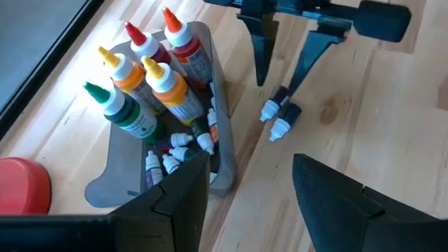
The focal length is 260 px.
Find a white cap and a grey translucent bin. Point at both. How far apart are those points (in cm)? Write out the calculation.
White cap: at (280, 127), depth ≈ 28.8 cm
Grey translucent bin: at (117, 186), depth ≈ 26.6 cm
Offset across the image ≈ 18.5 cm
Depth offset = 28.8 − 26.6 = 2.2 cm
Total distance = √(offset across the image² + depth offset²) = √(18.5² + 2.2²) = 18.6 cm
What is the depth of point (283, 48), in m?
0.346
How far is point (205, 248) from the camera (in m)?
0.268
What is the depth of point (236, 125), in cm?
31.7
